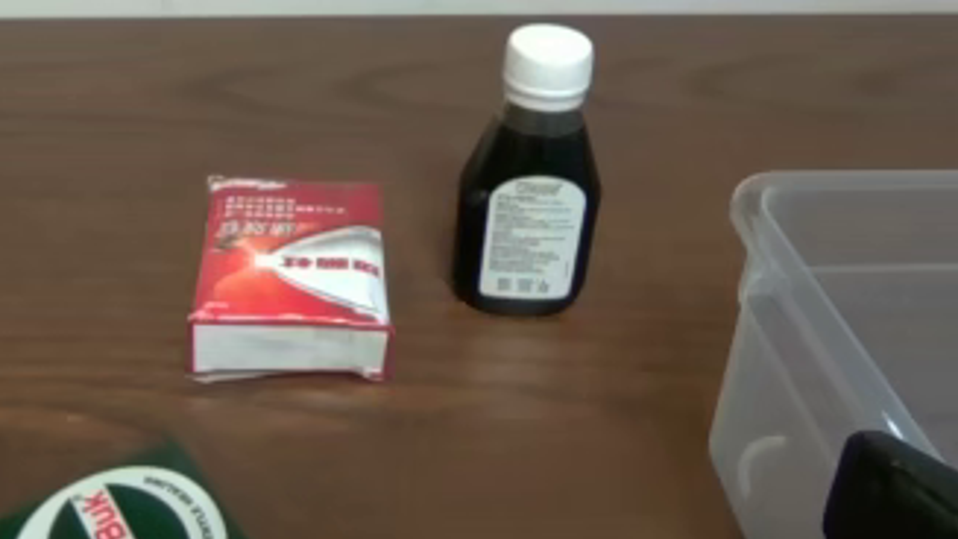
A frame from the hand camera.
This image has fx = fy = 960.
**Question:** What would you say the width of the white cap located at [546, 48] is? Report lengths in m. Round it. Just the number.
**Answer:** 0.03

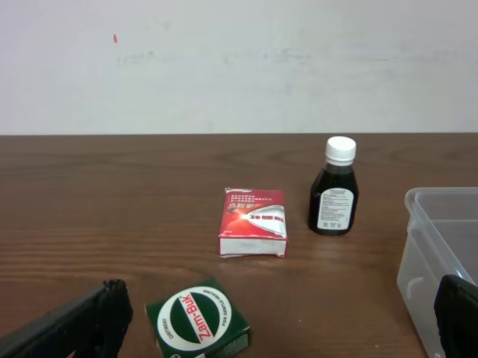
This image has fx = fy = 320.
**Question:** What would you say the width of the red box located at [254, 218] is? Report lengths in m. Round it. Just the number.
**Answer:** 0.07

